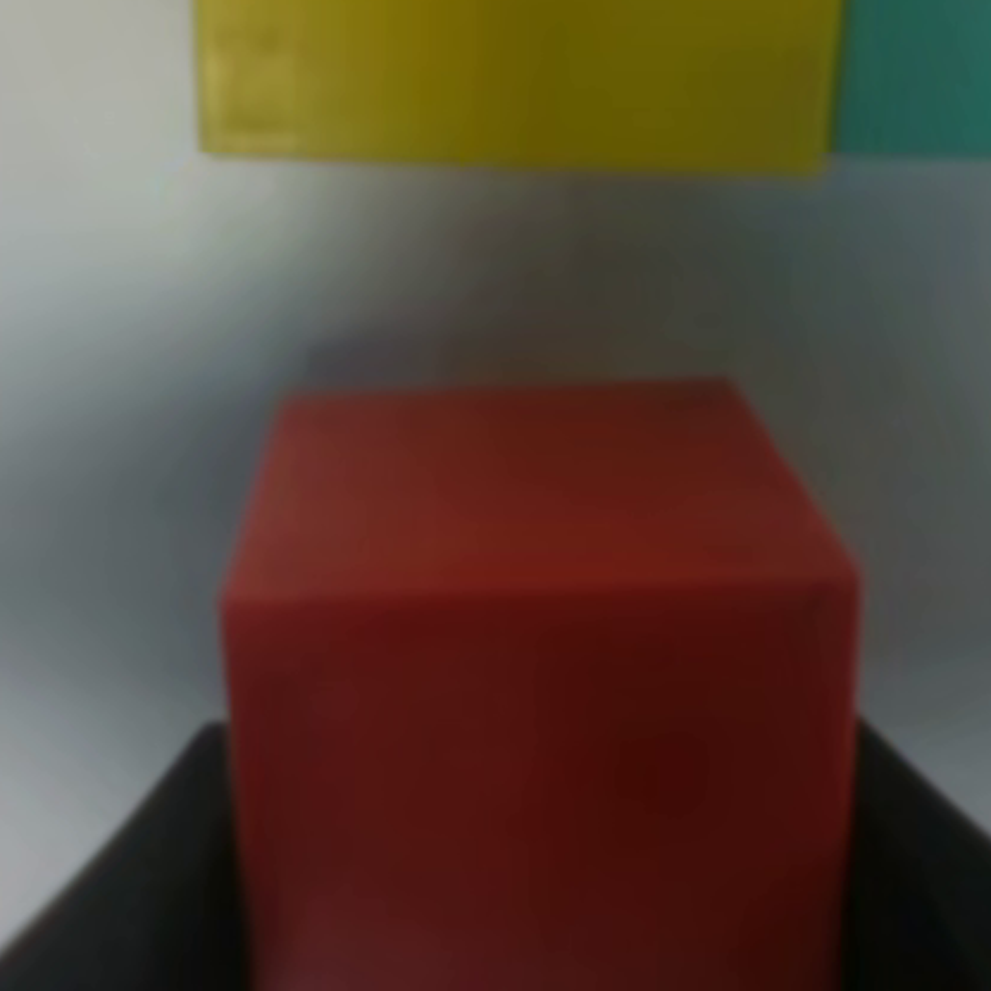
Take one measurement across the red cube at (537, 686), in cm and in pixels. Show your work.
Physical span ≈ 4.4 cm
Edge pixels: (229, 686), (854, 686)
Apparent span = 854 − 229 = 625 px
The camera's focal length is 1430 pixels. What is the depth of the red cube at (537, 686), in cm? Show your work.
Distance from the camera = focal length × physical span ÷ apparent span = 1430 × 4.4 ÷ 625 = 10.1 cm
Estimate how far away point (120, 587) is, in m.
0.142
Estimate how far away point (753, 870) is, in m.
0.105
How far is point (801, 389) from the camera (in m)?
0.138
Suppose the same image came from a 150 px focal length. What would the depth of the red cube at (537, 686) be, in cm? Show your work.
Distance from the camera = focal length × physical span ÷ apparent span = 150 × 4.4 ÷ 625 = 1.1 cm
